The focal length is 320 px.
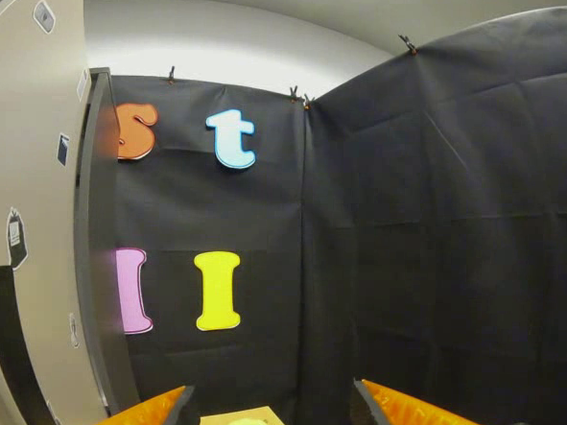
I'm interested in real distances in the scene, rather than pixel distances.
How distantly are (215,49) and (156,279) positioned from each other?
45.85 inches

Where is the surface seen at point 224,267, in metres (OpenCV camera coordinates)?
(-0.187, 0.196, 0.955)

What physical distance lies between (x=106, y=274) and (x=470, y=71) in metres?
0.90

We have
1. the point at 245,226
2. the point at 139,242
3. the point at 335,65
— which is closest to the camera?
the point at 139,242

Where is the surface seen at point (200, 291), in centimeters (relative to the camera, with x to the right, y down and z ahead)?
(-26.1, 27.6, 90.8)

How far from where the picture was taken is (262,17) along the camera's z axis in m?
1.49

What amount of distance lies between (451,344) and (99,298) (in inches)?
26.94

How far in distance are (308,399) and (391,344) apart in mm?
494

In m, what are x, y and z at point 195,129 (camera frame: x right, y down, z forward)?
(-0.293, -0.323, 0.983)

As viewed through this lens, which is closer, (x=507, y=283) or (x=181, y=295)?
(x=507, y=283)

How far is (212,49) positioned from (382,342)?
4.827 feet

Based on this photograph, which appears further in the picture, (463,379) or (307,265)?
(307,265)

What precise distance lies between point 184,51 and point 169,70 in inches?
9.33

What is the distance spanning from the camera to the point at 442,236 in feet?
2.02

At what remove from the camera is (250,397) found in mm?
907

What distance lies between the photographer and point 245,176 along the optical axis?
1.04 m

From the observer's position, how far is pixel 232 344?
0.92 m

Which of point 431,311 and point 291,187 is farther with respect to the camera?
point 291,187

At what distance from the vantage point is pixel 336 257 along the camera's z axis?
0.92 meters

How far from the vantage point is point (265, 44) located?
1.38 m

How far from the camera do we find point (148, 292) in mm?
834

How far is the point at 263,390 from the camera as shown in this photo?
93.1cm

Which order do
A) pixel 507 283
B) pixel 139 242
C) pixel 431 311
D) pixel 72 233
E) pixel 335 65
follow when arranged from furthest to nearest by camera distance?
pixel 335 65, pixel 139 242, pixel 431 311, pixel 507 283, pixel 72 233
